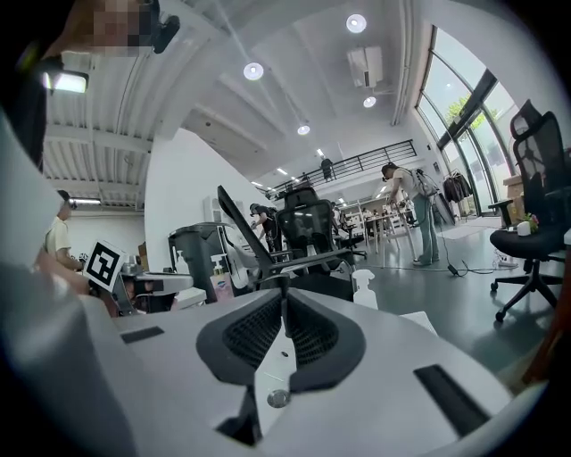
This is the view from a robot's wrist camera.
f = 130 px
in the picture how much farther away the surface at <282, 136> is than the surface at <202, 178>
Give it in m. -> It's 3.87 m deeper.
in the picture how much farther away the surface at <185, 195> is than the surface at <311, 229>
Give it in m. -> It's 0.86 m deeper.
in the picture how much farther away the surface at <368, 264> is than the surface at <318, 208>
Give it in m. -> It's 0.93 m deeper.
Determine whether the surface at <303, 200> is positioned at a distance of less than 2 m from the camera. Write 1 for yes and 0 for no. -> 1
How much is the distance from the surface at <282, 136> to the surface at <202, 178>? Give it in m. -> About 5.61 m.
